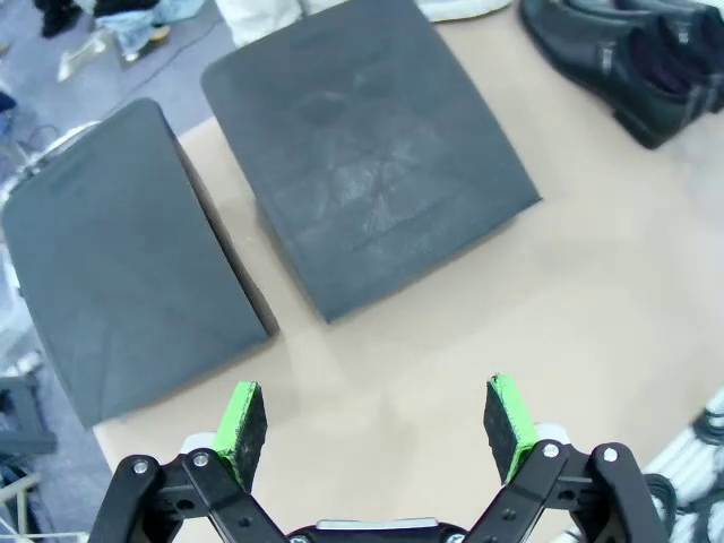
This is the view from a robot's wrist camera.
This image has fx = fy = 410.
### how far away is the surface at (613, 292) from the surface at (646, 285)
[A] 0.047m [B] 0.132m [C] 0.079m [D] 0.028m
A

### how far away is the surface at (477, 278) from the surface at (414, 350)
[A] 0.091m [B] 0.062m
A

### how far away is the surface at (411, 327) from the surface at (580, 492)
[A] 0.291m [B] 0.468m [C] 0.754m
A

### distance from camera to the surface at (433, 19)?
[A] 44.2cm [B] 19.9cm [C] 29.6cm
A

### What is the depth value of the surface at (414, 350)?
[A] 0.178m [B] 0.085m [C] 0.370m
C

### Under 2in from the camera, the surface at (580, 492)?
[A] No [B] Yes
A

